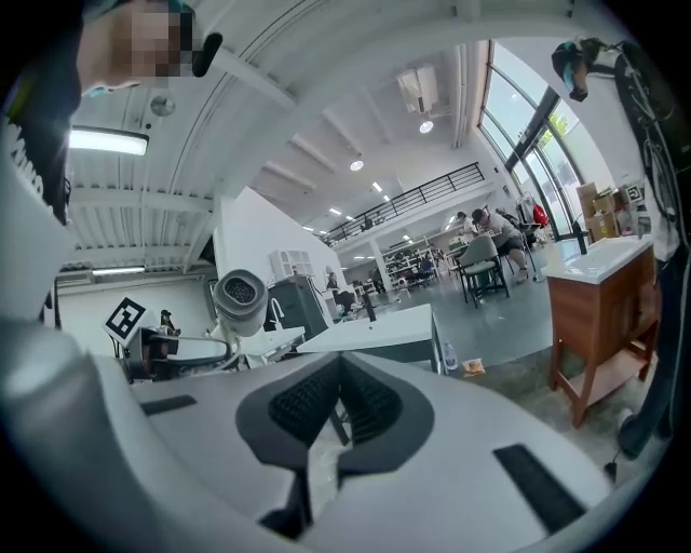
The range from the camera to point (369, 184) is 7.37 m.
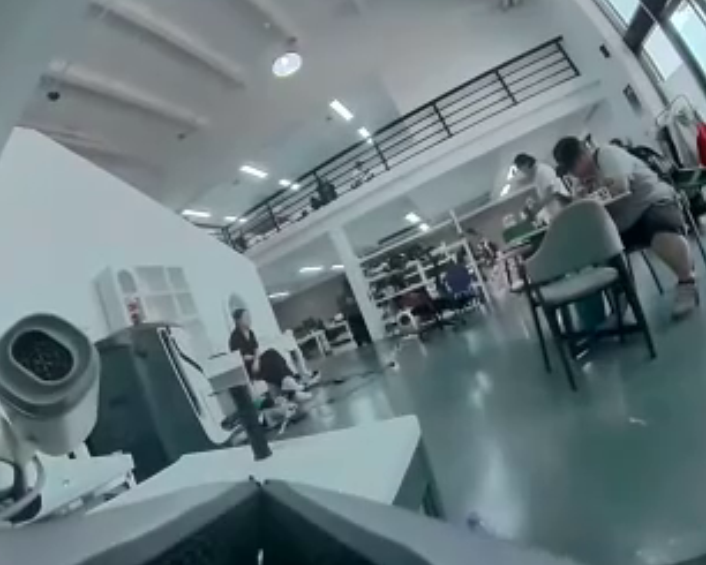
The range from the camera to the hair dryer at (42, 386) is 0.15 m.
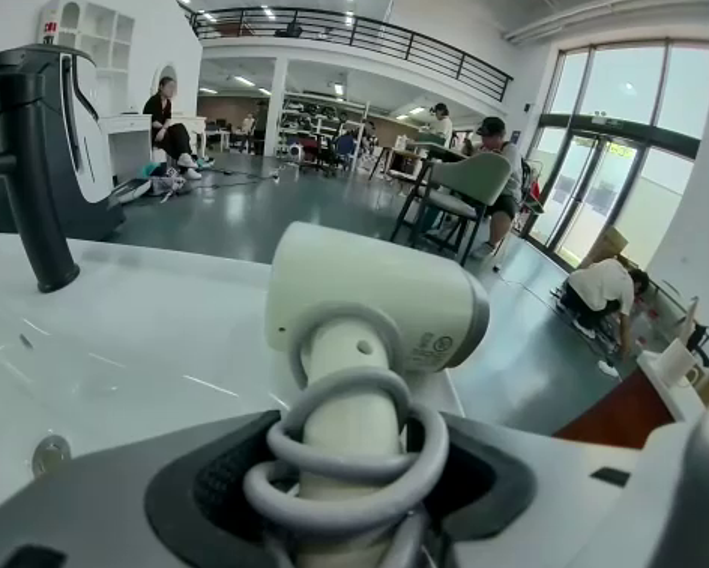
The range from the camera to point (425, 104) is 5.01 m.
